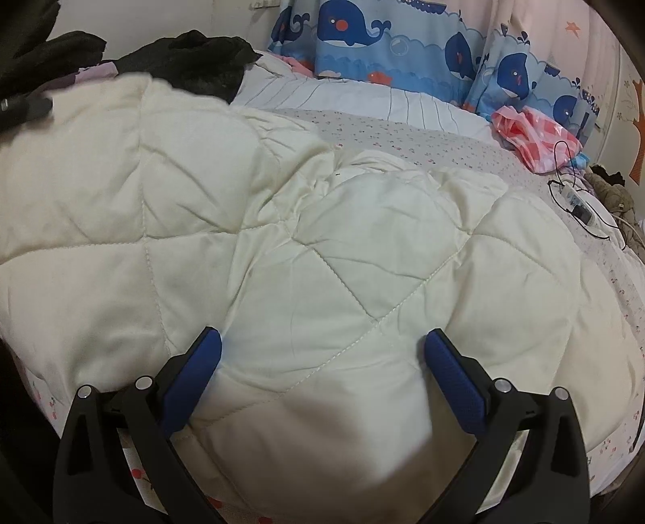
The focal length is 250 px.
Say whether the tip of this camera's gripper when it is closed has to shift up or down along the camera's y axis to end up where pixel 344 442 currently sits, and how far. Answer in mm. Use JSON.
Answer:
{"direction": "down", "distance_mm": 37}

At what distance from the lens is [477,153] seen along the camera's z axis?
46.7 centimetres

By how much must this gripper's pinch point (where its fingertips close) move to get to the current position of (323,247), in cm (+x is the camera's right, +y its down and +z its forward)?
(0.0, -4.5, 0.7)

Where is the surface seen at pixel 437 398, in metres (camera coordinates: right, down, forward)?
(0.053, 0.062, 0.092)

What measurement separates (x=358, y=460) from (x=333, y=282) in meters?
0.086

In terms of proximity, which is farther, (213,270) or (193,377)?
(213,270)

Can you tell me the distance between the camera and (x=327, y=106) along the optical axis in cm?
59.5

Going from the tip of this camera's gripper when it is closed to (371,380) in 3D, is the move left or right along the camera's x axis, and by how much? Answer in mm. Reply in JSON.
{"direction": "right", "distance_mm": 21}

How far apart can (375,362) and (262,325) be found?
0.185 ft

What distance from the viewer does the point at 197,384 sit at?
80mm

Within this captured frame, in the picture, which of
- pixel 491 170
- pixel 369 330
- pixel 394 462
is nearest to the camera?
pixel 394 462

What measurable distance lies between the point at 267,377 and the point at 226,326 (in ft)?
0.115

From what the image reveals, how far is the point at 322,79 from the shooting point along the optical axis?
0.807 metres

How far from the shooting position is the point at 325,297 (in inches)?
4.77

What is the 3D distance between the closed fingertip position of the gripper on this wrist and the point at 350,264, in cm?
3.8

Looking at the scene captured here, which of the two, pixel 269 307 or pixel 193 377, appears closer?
pixel 193 377

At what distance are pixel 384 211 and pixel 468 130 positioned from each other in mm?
716

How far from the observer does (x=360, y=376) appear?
3.94 inches

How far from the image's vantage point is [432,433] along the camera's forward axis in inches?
3.24

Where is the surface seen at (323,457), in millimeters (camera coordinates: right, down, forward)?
(1, 79, 78)

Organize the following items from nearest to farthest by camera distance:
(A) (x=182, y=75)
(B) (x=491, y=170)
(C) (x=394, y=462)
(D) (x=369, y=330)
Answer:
1. (C) (x=394, y=462)
2. (D) (x=369, y=330)
3. (B) (x=491, y=170)
4. (A) (x=182, y=75)

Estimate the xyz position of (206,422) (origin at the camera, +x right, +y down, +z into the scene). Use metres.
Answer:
(-0.052, 0.072, 0.086)

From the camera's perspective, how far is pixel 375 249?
134mm

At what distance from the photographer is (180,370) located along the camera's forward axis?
0.071 m

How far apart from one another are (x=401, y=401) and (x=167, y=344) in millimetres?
115

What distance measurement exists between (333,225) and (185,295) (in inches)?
3.58

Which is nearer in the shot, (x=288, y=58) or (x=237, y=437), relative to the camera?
(x=237, y=437)
